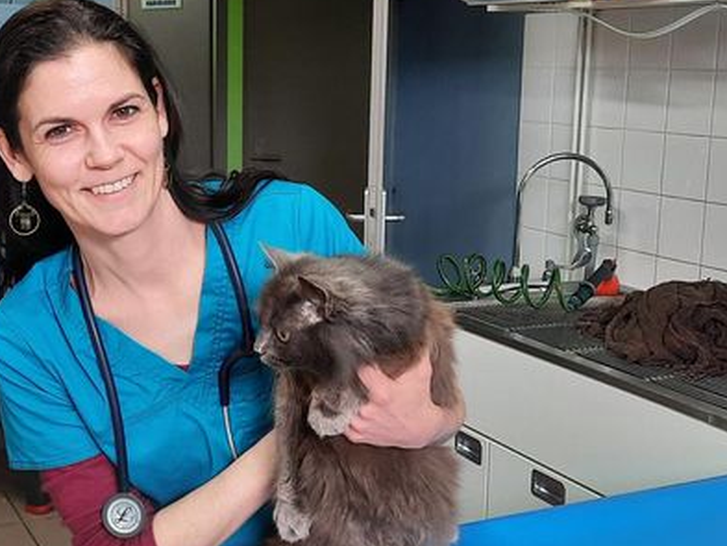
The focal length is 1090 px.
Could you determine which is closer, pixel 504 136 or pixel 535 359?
pixel 535 359

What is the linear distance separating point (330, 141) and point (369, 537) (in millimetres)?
4232

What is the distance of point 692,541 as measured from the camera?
4.30 feet

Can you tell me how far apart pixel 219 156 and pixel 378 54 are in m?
2.80

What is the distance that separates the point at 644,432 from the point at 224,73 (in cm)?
378

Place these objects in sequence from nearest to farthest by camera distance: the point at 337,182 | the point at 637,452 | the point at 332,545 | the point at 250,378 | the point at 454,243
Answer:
the point at 332,545, the point at 250,378, the point at 637,452, the point at 454,243, the point at 337,182

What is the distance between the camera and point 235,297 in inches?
53.7

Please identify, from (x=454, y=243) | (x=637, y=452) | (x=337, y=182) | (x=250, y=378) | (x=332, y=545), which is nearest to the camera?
(x=332, y=545)

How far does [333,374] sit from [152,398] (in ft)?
0.89

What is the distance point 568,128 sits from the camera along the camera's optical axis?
309cm

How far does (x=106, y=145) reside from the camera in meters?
1.20

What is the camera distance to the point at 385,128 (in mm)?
2899

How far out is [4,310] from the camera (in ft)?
4.27

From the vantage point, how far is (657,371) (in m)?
2.24

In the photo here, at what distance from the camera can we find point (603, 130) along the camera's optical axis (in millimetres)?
3017

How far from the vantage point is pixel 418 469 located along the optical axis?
1.20 meters

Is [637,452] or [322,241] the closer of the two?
[322,241]

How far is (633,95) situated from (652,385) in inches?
40.7

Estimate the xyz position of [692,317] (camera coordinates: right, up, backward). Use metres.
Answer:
(0.67, -0.09, -2.28)

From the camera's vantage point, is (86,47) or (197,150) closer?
(86,47)

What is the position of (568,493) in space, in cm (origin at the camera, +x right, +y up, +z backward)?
(43, -46, -230)

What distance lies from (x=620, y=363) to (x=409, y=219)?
94 centimetres

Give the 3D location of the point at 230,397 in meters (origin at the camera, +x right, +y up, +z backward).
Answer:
(-0.17, -0.15, -1.35)
